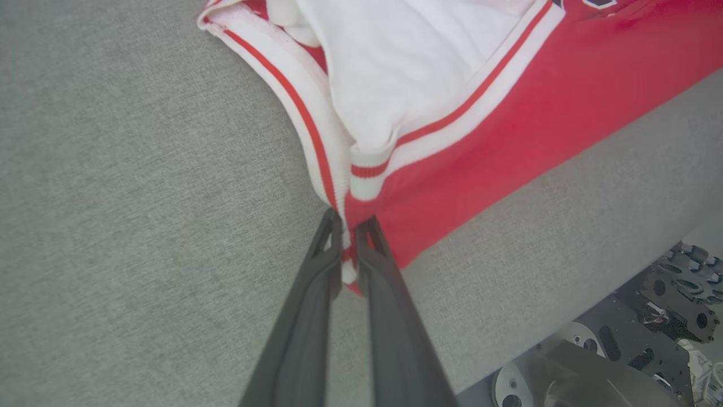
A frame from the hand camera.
Q: Need depth of the garment near <508, 113> from the camera.
A: 16.1 centimetres
B: 24.8 centimetres
A: A
Q: Order the spot at <203, 362> and the spot at <543, 163> by distance to the camera: which is closest?
A: the spot at <203, 362>
B: the spot at <543, 163>
A: A
Q: In this picture, how far from the camera is the spot at <81, 199>?
A: 13.6 centimetres
B: 8.7 centimetres
A: A
Q: Say the depth of the spot at <595, 89>.
A: 4.8 centimetres
B: 16.8 centimetres
C: 7.3 centimetres
D: 11.1 centimetres
A: B
Q: Guess how far the spot at <105, 263> is from the lens.
A: 7.5 centimetres
B: 4.1 centimetres
C: 13.5 centimetres
A: C
Q: what depth is the spot at <631, 249> at
A: 68.6 centimetres
B: 35.6 centimetres
C: 132.2 centimetres
D: 18.5 centimetres
A: D
Q: From the camera's point of view, is the spot at <94, 328> more than 21 centimetres away?
A: Yes
B: No
A: B
